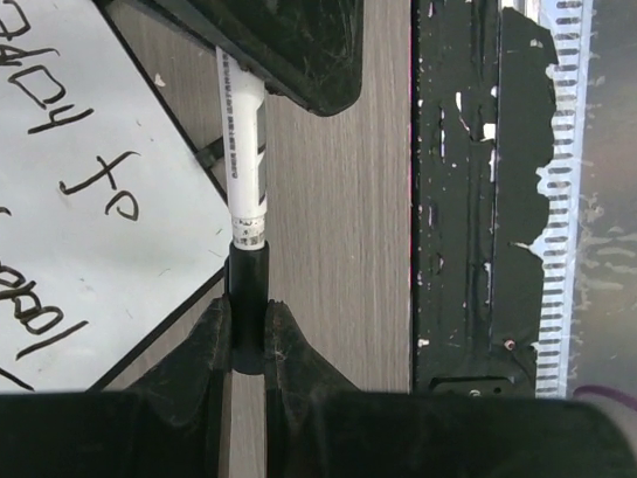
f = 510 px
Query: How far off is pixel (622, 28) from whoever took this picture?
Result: Approximately 40.7 centimeters.
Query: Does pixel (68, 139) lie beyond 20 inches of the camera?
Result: No.
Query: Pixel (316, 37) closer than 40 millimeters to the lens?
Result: No.
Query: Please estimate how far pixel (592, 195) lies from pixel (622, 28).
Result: Looks like 12.5 centimeters.
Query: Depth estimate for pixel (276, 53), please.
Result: Somewhere near 10.1 centimeters.
